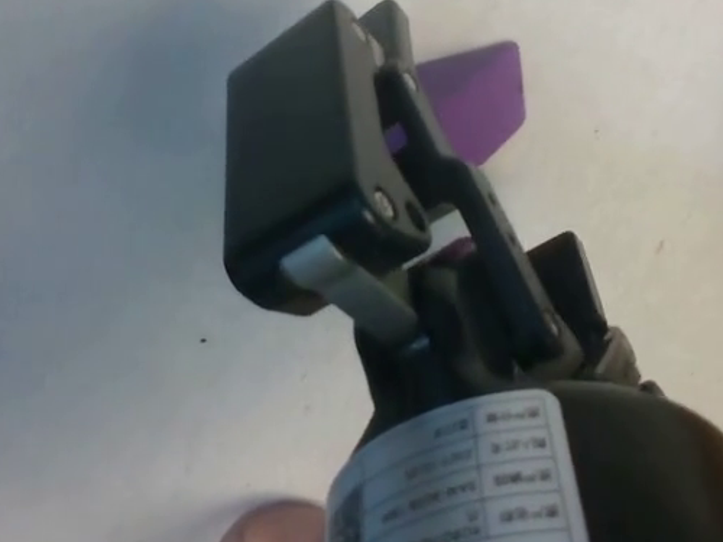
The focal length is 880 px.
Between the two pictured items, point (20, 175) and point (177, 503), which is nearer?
point (20, 175)

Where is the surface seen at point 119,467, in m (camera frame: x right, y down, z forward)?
(-0.100, 0.082, 0.363)

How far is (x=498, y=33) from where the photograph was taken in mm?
255

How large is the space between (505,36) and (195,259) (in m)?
0.12

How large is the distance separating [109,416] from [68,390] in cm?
2.0

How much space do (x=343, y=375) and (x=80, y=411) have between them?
10.3 centimetres

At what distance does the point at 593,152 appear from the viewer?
0.935 feet

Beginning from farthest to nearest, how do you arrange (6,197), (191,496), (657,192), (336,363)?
1. (191,496)
2. (336,363)
3. (657,192)
4. (6,197)

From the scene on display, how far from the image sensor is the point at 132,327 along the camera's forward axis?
0.31 meters

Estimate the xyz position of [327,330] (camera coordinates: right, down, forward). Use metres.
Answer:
(-0.013, 0.022, 0.324)

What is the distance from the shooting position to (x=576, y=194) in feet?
0.97

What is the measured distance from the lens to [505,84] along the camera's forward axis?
0.26 m

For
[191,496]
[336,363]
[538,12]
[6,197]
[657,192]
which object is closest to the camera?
[538,12]

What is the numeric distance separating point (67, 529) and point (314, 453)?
11.7 centimetres

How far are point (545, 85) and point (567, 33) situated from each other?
0.055 ft

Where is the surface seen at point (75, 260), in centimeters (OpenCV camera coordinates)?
(-9.5, -0.3, 29.2)

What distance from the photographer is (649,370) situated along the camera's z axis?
357 millimetres

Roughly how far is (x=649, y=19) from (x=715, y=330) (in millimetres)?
139

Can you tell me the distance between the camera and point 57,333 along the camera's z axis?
12.27 inches

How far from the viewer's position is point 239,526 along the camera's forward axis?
390 mm

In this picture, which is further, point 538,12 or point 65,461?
point 65,461

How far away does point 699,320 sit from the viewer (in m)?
0.34

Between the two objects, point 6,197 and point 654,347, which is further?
point 654,347
